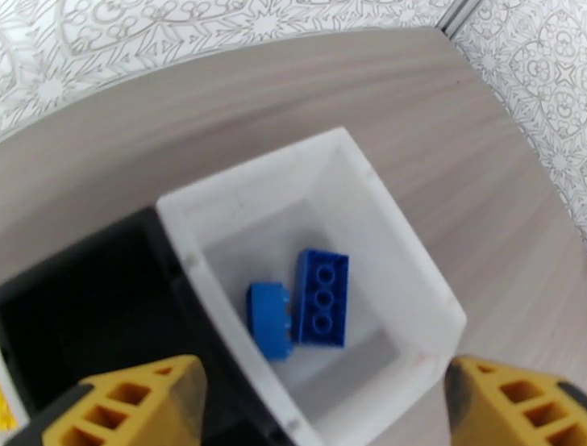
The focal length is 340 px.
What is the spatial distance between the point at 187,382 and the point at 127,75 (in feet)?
1.022

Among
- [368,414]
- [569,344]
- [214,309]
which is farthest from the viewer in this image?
[569,344]

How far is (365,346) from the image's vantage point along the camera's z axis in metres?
0.233

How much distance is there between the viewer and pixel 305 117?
0.299m

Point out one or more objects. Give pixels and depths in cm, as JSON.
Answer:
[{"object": "black container", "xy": [68, 318], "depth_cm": 17.4}]

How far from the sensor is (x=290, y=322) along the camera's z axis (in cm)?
21.5

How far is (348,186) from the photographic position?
0.683 ft

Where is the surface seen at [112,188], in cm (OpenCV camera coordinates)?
(-14.0, -2.6, 23.0)

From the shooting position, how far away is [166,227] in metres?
0.153

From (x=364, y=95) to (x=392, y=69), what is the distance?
0.240 ft

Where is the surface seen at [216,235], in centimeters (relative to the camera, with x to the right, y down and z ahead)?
(-5.1, 0.8, 21.9)

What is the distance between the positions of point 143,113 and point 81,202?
0.094 metres

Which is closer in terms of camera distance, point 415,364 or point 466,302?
point 415,364

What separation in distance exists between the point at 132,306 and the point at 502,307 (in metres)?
0.322

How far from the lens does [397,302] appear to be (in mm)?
215

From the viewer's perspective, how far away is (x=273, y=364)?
213 millimetres

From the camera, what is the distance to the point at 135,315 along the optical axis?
0.190 meters

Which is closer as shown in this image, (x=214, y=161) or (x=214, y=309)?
(x=214, y=309)
